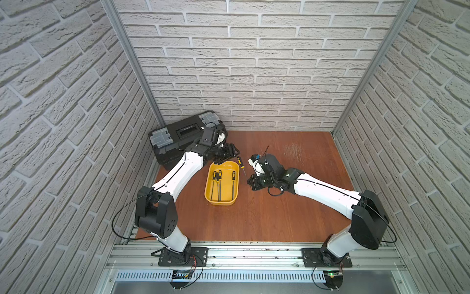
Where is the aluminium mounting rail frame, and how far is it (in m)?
(229, 255), 0.772 m
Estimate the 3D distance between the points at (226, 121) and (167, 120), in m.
0.40
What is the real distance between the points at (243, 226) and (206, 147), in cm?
44.6
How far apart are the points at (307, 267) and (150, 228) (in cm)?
64.2
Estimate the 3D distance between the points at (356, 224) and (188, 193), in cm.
76.3
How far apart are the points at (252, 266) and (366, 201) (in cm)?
52.5
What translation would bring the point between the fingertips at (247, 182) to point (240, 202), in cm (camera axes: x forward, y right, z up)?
8.4, -3.4, -11.8
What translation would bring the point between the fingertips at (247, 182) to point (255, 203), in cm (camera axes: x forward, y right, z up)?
8.5, 4.6, -12.3
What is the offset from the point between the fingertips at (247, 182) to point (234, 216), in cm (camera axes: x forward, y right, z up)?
4.4, -6.2, -17.4
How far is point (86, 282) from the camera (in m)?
0.64
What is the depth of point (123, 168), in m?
0.83
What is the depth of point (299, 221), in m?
0.86
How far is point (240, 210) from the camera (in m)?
0.89
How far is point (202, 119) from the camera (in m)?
1.05
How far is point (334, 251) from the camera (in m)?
0.63
